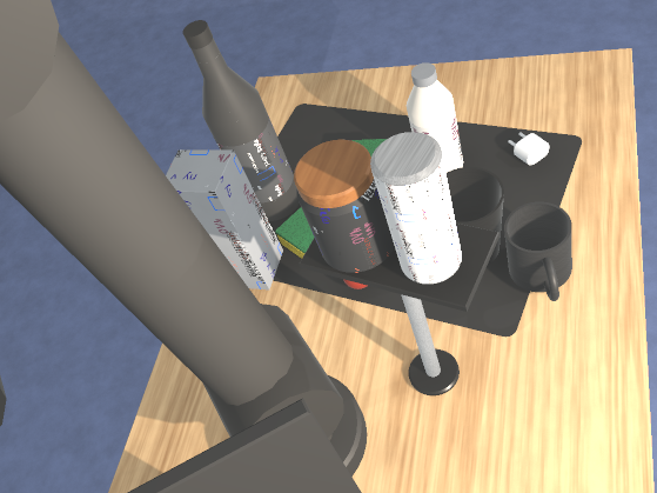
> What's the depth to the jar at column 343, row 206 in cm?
approx. 59.8 cm
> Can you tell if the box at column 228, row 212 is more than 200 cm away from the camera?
no
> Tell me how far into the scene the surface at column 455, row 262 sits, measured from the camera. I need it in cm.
approx. 62.7 cm
